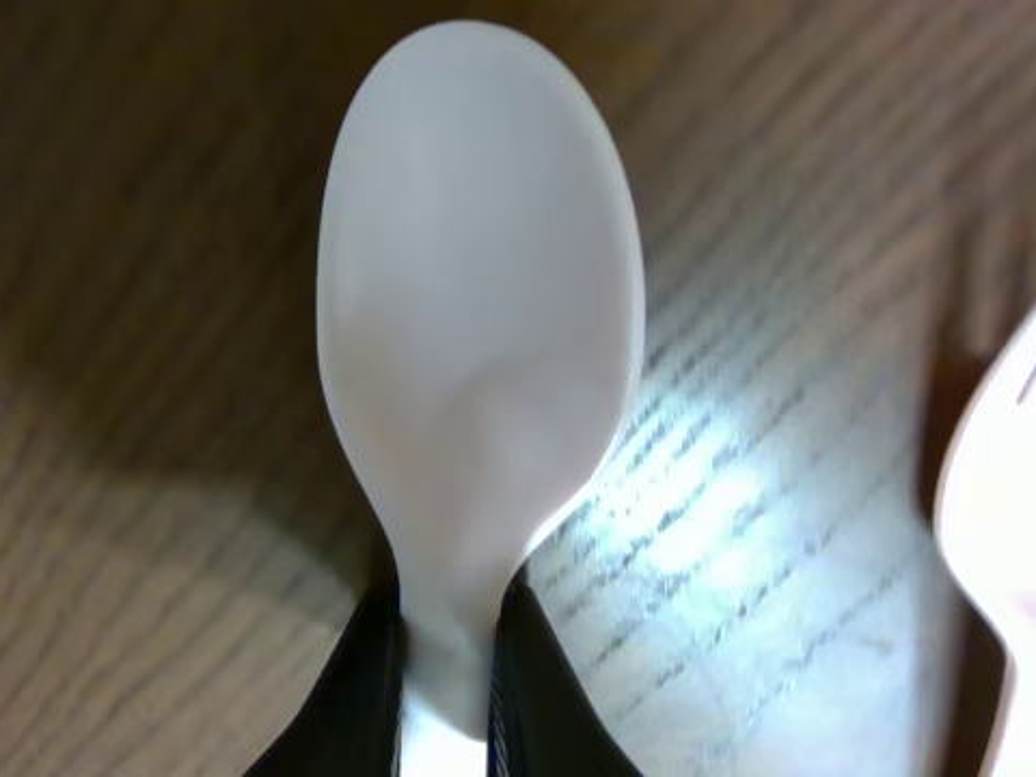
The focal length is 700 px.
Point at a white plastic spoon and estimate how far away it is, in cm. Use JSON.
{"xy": [480, 238], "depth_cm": 7.1}
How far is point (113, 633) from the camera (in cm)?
9.8
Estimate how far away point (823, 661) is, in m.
0.098
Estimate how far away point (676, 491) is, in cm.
8.5
